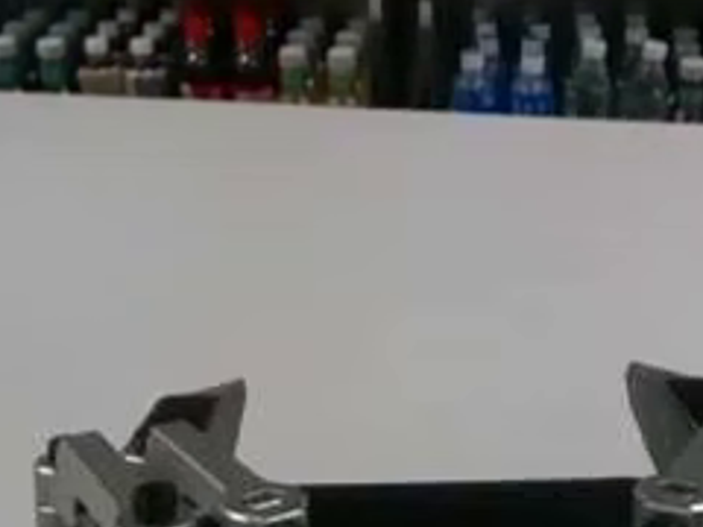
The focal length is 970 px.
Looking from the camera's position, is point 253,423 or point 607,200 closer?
point 253,423

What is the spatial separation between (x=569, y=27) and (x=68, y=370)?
1.185m

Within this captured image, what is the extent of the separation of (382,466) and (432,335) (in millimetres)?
80

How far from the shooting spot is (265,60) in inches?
54.24

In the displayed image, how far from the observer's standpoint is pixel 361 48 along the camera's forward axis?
139.9 centimetres

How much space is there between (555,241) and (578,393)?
0.112 m

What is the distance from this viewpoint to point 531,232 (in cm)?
48.6

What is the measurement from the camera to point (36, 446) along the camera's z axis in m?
0.374

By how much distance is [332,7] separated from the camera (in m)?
1.512

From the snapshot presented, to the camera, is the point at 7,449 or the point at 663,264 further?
the point at 663,264

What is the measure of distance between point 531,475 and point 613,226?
7.07 inches

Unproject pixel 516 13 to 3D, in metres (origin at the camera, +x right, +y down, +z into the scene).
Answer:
(0.260, -0.392, 1.483)

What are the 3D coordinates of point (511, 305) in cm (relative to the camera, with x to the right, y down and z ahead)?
(7.3, 1.9, 43.8)

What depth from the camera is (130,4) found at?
5.037 feet

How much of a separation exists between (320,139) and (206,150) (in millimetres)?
68

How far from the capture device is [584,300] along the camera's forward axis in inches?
17.25

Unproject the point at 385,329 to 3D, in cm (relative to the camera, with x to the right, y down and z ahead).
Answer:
(1.5, 2.8, 42.7)

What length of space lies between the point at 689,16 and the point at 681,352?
1175 millimetres

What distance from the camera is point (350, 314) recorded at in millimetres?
436

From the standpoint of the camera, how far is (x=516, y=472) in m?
0.355
